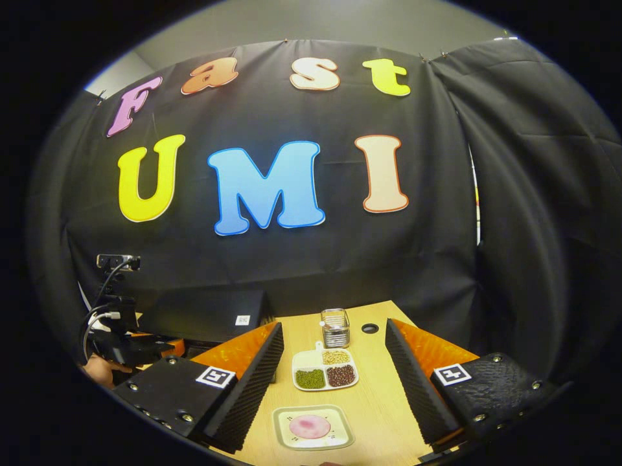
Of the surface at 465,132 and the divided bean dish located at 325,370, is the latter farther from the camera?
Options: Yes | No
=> No
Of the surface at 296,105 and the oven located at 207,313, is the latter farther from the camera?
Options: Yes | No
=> No
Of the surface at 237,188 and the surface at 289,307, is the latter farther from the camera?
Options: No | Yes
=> Yes
